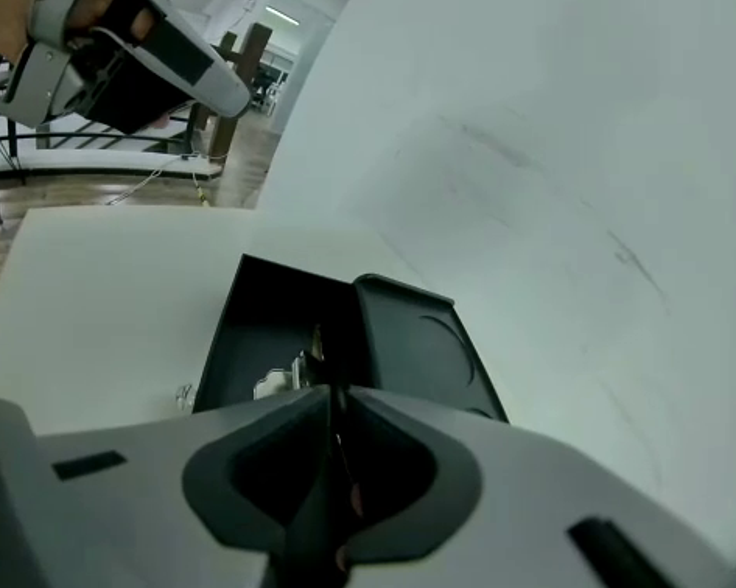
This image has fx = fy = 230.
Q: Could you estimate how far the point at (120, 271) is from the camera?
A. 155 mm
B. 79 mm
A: A. 155 mm
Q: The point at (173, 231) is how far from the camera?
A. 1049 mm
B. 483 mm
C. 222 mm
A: C. 222 mm
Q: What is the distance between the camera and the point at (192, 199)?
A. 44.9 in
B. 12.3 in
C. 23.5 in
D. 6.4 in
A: A. 44.9 in
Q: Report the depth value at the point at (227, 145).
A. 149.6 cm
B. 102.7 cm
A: A. 149.6 cm
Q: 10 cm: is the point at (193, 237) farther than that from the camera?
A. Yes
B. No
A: A. Yes
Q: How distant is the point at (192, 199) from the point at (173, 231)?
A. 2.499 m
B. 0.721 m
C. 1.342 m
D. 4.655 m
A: C. 1.342 m
